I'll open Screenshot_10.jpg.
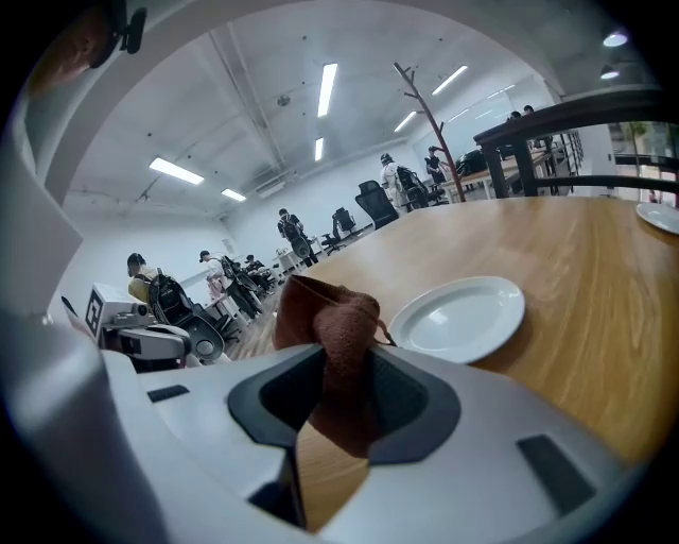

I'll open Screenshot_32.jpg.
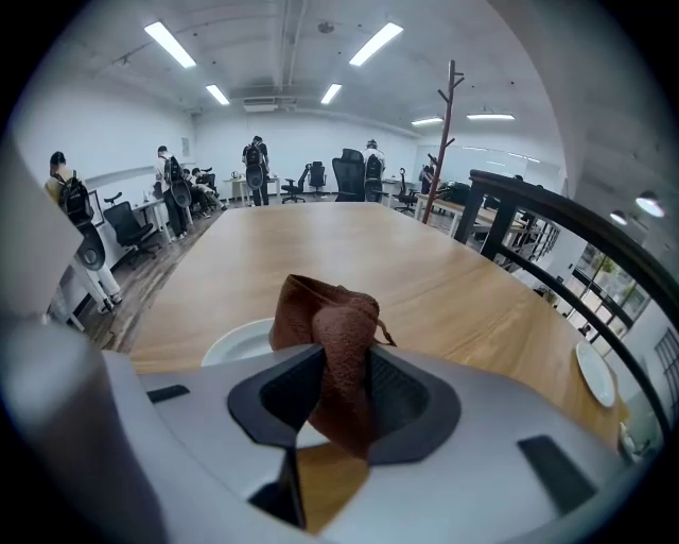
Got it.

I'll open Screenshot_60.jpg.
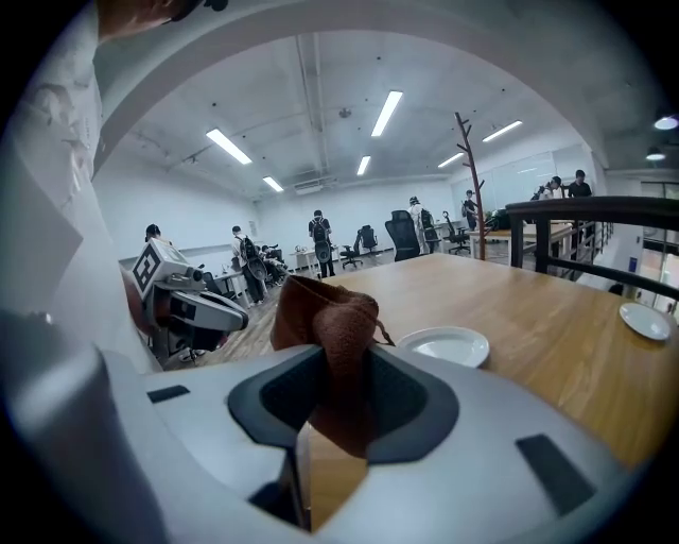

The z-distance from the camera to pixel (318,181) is 502.6 centimetres.
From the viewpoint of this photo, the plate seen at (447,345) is 25.8 centimetres away.
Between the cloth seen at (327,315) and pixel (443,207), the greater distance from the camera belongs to pixel (443,207).
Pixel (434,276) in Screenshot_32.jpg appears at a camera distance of 30.1 centimetres.
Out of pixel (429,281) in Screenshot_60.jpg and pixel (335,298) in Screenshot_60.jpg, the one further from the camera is pixel (429,281) in Screenshot_60.jpg.
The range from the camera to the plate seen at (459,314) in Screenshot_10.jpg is 17.5 centimetres.
